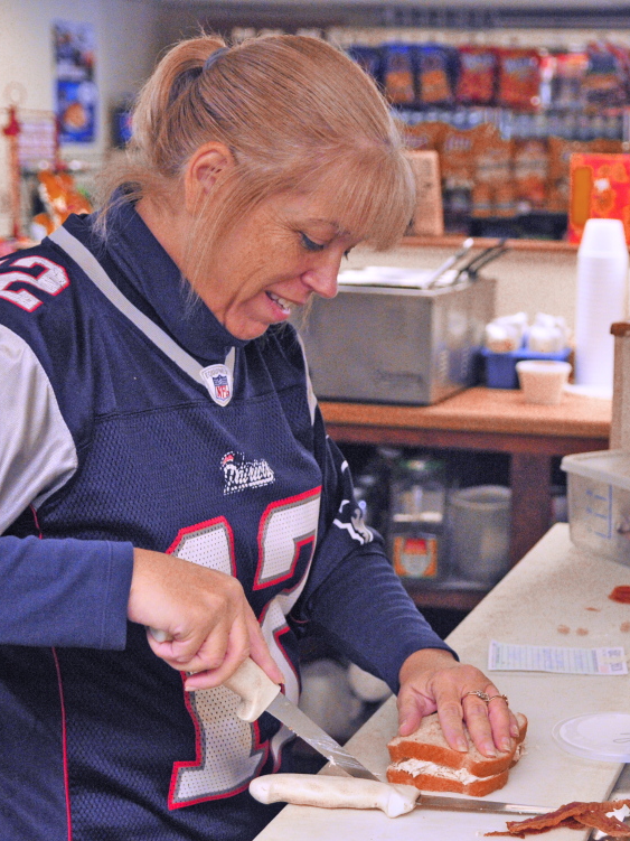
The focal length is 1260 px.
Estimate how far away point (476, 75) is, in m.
7.578
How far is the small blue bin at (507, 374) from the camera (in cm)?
372.1
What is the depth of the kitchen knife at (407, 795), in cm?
143.7
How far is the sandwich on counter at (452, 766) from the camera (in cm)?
149.1
